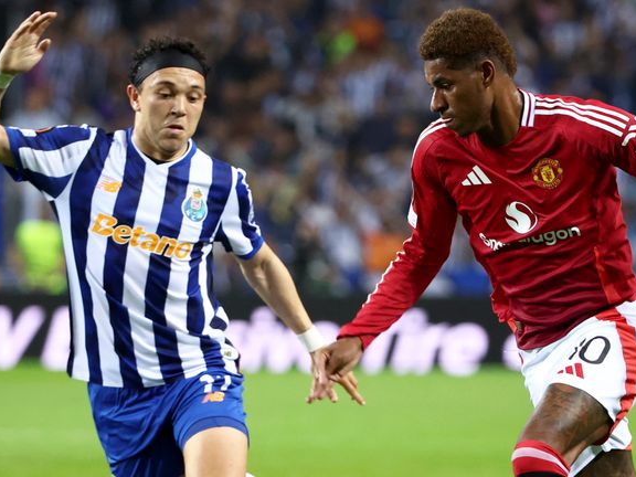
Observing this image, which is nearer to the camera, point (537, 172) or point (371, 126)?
point (537, 172)

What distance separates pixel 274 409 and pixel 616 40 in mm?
14105

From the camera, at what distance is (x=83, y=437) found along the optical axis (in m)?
20.9

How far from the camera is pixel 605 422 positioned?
993cm

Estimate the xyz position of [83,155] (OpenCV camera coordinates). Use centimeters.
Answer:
(-100, -36, 1120)

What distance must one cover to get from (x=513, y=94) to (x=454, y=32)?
0.53m

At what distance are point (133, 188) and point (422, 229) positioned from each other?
1262 millimetres

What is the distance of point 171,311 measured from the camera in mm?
11019

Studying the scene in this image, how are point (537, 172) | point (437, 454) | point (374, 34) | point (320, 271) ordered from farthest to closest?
point (374, 34)
point (320, 271)
point (437, 454)
point (537, 172)

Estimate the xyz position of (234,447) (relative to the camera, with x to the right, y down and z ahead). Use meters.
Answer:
(-0.33, 0.83, 10.35)

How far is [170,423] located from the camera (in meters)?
10.8

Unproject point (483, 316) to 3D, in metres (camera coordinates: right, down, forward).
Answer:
(1.80, 0.85, 28.48)

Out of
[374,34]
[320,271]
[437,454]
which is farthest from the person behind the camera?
[374,34]

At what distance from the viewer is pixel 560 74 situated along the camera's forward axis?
36.2m

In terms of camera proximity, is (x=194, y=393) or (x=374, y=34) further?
(x=374, y=34)

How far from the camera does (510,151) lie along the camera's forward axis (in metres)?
10.7

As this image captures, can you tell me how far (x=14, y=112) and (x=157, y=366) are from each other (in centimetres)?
2514

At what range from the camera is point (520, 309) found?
10.9 metres

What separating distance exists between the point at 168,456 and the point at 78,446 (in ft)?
30.0

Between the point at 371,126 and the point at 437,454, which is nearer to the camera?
the point at 437,454

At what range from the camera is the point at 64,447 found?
65.2 feet

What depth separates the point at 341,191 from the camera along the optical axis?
3356cm

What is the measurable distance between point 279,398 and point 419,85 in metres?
11.6
